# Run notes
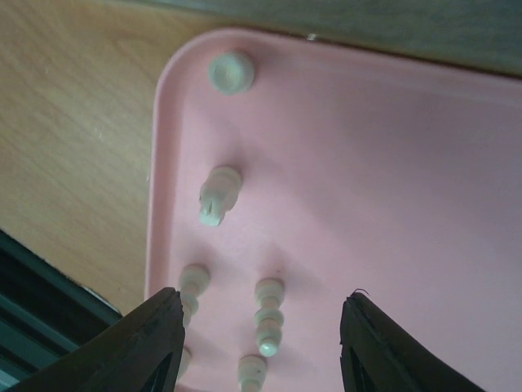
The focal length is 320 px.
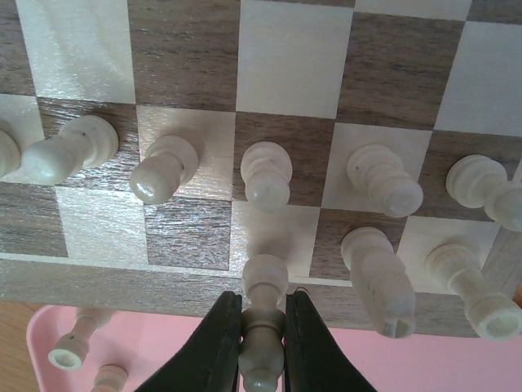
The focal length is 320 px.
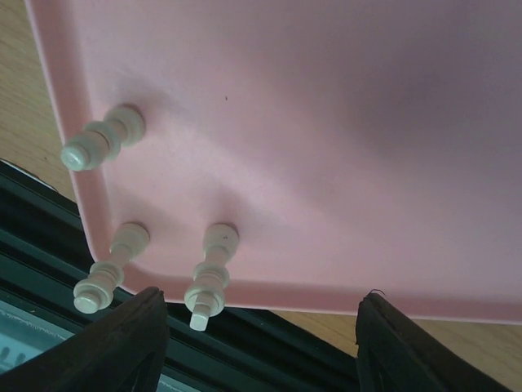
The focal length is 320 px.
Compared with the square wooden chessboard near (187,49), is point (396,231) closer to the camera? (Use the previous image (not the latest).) no
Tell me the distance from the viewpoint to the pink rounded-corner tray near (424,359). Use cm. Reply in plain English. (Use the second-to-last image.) Around 16.9 centimeters.
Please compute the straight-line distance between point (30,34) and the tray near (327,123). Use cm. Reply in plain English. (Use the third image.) That's roughly 12.7 centimeters.
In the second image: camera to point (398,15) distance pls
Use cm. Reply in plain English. I'd estimate 8.6 centimeters.
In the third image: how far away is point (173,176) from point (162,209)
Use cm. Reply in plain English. I get 2.0 centimeters.
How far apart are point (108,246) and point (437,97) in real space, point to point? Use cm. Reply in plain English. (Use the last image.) 17.0 centimeters
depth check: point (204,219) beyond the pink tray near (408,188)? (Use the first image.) no
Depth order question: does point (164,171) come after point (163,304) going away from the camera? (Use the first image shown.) yes
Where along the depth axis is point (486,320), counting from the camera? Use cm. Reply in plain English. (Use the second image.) It's about 9.0 centimeters away.
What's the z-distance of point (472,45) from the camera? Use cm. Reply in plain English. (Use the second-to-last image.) About 8.8 centimeters.
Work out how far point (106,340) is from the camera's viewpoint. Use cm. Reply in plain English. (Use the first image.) The depth is 6.3 centimeters.
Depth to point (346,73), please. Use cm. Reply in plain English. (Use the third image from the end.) Maybe 13.7 centimeters.
